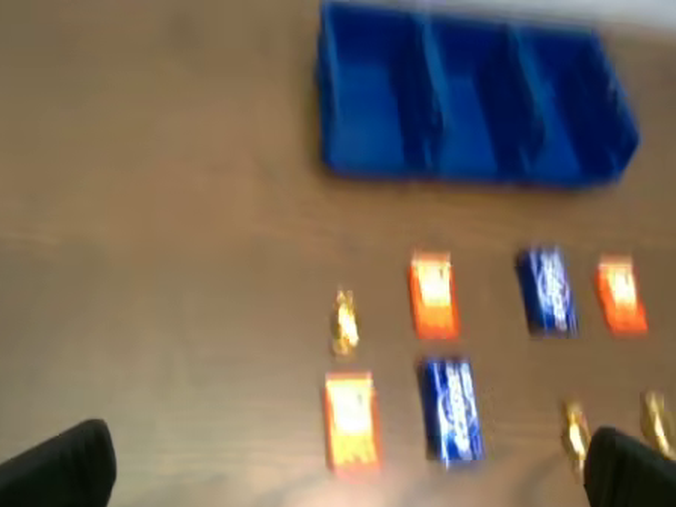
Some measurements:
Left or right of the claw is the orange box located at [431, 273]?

Horizontally, the orange box located at [431, 273] is offset from the gripper to the right.

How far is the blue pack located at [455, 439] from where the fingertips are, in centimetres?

Distance from the fingertips to the blue pack located at [455, 439]: 31.1 centimeters.

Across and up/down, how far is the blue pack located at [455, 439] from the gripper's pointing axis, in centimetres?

In gripper coordinates, pointing the fingers straight at the blue pack located at [455, 439] calls for a shift of 7.7 centimeters right and 21.0 centimeters down.

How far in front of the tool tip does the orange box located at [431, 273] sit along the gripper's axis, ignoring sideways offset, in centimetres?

Looking down the gripper's axis, the fingertips are behind the orange box located at [431, 273] by 33.4 centimeters.

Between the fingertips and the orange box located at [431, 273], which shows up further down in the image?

The fingertips are further down in the image.

